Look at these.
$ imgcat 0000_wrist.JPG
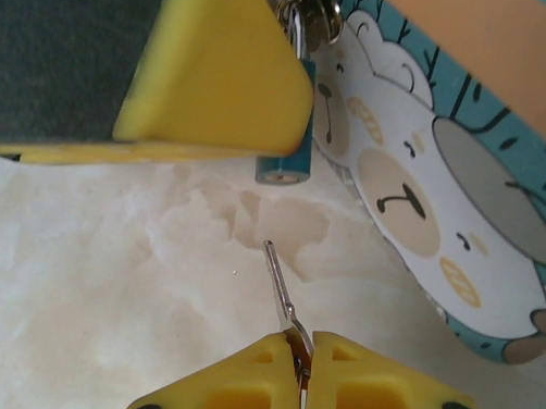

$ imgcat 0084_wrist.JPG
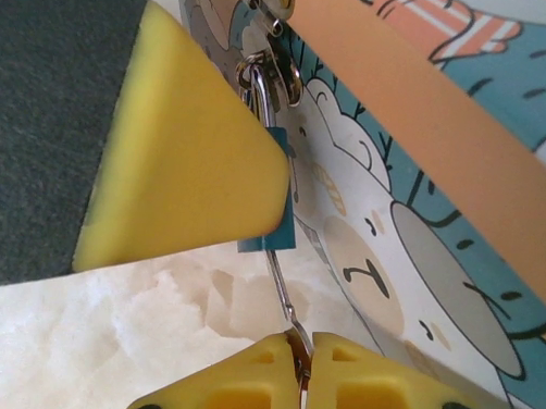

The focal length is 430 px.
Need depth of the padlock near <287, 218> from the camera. It's roughly 8.4 cm from the lens.
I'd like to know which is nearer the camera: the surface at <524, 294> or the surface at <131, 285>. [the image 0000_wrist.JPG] The surface at <524, 294> is nearer the lens.
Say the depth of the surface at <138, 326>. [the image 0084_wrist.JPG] The depth is 16.2 cm.
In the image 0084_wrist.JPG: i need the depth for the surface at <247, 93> Maybe 9.9 cm.
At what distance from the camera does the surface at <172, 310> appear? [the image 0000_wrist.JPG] 16.1 cm, roughly.
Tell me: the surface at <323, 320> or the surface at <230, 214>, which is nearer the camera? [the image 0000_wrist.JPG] The surface at <323, 320>, I think.
